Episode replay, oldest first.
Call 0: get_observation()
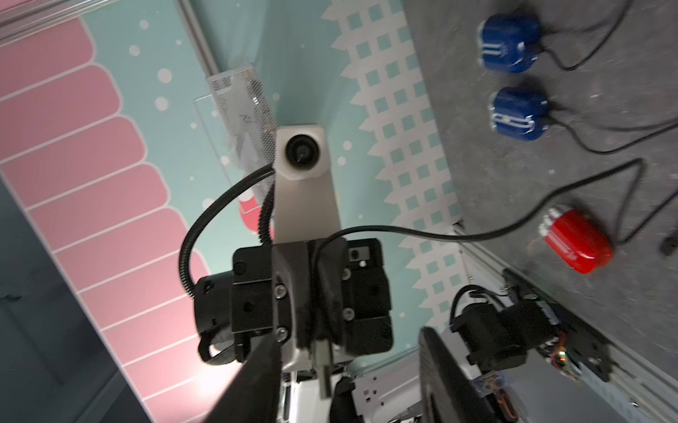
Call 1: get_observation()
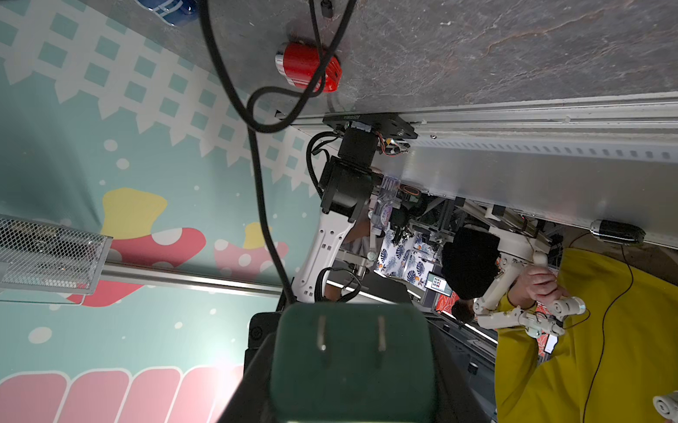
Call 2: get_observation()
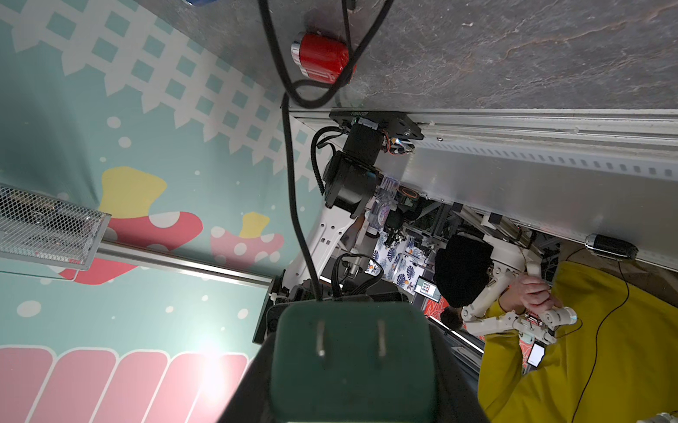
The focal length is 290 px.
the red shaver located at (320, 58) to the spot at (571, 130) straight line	26.6cm
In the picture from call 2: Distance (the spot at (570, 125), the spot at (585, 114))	2.7cm
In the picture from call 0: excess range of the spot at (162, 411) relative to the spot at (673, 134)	63.0cm
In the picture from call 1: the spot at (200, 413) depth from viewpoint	81.1cm
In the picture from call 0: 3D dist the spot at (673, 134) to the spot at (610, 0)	10.8cm
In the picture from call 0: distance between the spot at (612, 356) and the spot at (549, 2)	40.1cm
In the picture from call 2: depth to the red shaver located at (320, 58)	30.9cm
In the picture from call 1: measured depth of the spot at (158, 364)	72.1cm
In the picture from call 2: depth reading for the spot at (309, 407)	6.9cm
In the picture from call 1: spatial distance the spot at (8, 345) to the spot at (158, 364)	26.2cm
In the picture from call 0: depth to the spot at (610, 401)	40.3cm
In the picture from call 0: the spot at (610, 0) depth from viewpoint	21.2cm
